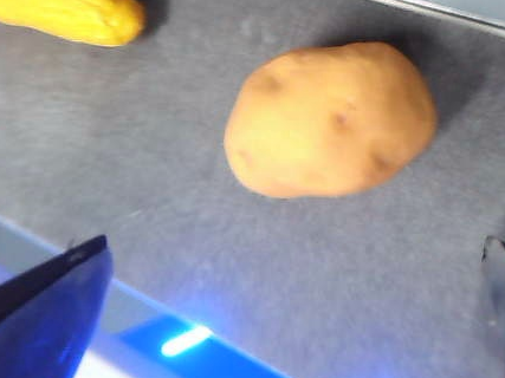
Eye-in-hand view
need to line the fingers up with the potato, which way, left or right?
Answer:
Right
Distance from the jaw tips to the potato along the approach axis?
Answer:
Approximately 73 mm
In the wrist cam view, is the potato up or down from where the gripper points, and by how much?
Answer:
Up 10 mm
